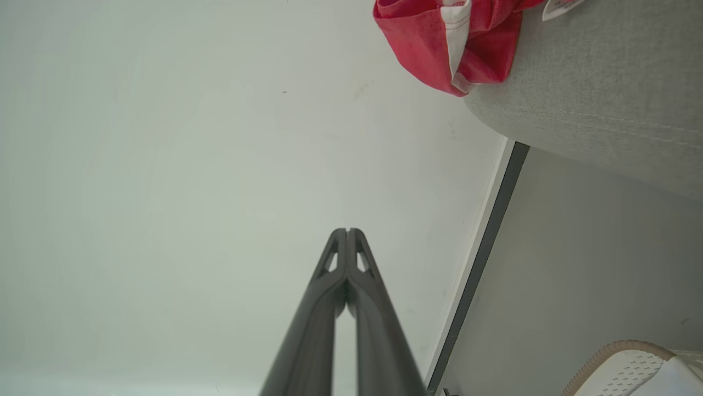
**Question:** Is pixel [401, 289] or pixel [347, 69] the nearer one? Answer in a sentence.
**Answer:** Pixel [347, 69] is the nearer one.

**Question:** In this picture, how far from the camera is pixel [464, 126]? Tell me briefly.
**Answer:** 62.5 centimetres.

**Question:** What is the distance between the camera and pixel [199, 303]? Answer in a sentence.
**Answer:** The camera is 79.3 centimetres from pixel [199, 303].

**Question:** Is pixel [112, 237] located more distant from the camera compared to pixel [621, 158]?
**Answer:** Yes.

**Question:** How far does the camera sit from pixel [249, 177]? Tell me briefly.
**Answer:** Depth: 64.2 centimetres.

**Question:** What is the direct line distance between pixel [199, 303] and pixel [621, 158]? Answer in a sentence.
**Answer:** It comes to 93.4 centimetres.

